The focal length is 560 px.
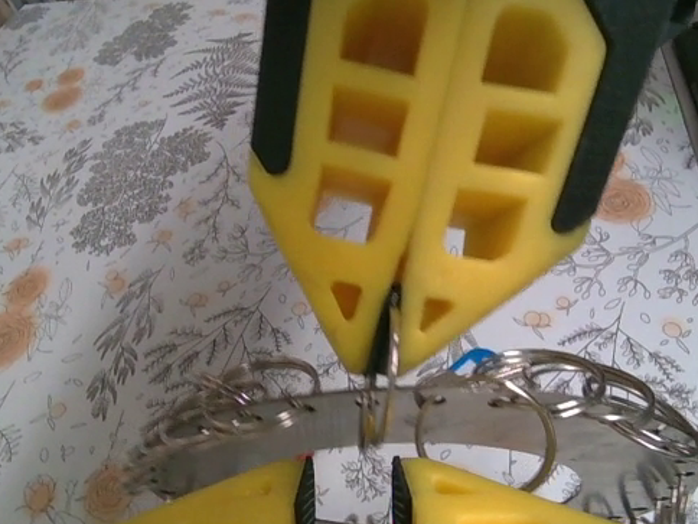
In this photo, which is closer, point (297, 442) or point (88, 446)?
point (297, 442)

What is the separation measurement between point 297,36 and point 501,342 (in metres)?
0.253

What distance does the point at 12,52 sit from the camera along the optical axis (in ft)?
2.046

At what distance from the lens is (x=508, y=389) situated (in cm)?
9.6

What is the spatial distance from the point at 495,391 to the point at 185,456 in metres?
0.058

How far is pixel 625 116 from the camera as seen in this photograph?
76 mm

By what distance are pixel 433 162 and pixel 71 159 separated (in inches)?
18.44

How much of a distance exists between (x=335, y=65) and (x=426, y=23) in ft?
0.042

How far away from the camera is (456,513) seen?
70 millimetres

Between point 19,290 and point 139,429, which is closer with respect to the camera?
point 139,429

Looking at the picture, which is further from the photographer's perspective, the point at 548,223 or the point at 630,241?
the point at 630,241

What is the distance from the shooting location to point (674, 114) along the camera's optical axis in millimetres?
396

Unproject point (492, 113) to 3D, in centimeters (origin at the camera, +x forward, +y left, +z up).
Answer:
(7.7, -1.9, 2.0)

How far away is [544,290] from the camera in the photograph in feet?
1.041

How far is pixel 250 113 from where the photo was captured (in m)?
0.474

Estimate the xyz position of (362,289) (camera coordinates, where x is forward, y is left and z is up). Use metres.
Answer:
(0.084, -0.002, -0.004)

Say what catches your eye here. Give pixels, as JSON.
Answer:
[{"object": "keyring", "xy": [237, 439]}]

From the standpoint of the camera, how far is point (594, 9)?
7.3 centimetres
